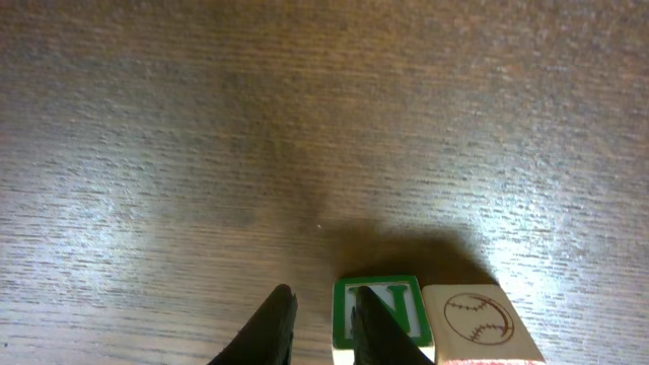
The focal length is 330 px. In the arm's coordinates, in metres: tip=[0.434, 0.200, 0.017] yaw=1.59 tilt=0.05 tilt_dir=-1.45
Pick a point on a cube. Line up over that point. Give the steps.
Cube: pixel (398, 290)
Going straight down, the gripper lands at: (324, 251)
Gap right in the picture ≈ 0.026 m
Gap up in the picture ≈ -0.008 m
Picture right, in the arm's axes = (cos(yaw), sin(yaw)) = (cos(1.59), sin(1.59)) = (-0.019, 1.000)
Picture up, in the arm's axes = (-sin(yaw), cos(yaw)) = (-1.000, -0.019)
Move = gap right × picture right + gap up × picture up = 0.026 × (-0.019, 1.000) + (-0.008) × (-1.000, -0.019) = (0.008, 0.026) m
Target = tip + move = (0.434, 0.200) + (0.008, 0.026) = (0.442, 0.226) m
Length of the move = √(0.008² + 0.026²) = 0.027 m
Already lined up (within 0.02 m)? 0.027 ≥ 0.02, so no
